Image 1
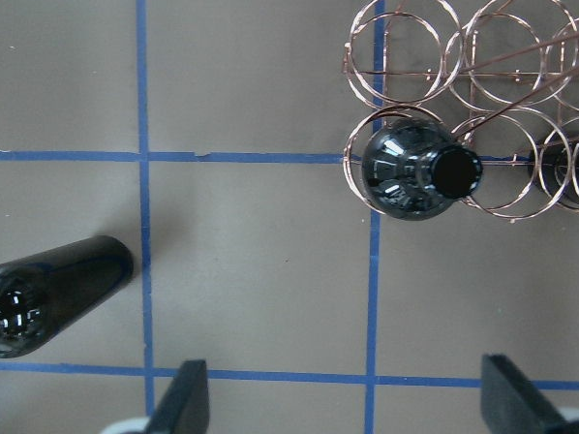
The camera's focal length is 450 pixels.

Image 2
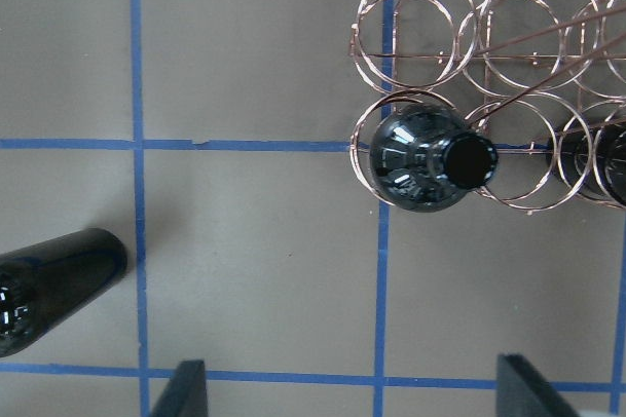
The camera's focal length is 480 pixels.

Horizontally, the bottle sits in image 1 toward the left.
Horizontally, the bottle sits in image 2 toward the left.
